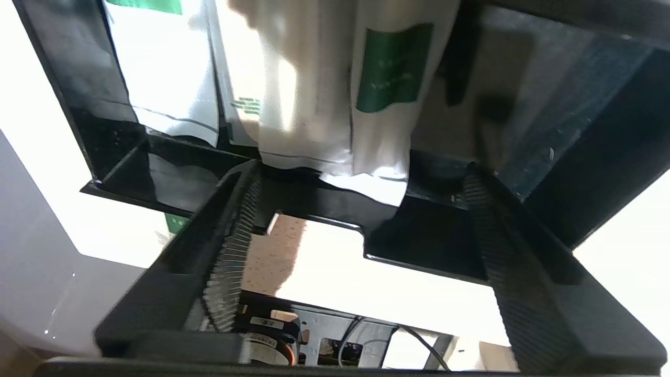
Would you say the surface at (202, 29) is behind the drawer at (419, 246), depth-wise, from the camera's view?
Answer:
Nope.
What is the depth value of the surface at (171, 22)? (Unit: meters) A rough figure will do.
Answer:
From where the picture was taken, the surface at (171, 22) is about 0.12 meters away.
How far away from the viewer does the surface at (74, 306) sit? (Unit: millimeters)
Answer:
The distance from the camera to the surface at (74, 306) is 1064 millimeters.
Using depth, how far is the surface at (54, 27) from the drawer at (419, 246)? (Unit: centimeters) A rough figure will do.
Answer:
Going straight from the surface at (54, 27) to the drawer at (419, 246) covers 16 centimeters.
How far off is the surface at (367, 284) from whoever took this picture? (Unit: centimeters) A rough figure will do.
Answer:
The camera is separated from the surface at (367, 284) by 27 centimeters.
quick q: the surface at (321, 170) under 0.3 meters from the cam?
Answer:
Yep.
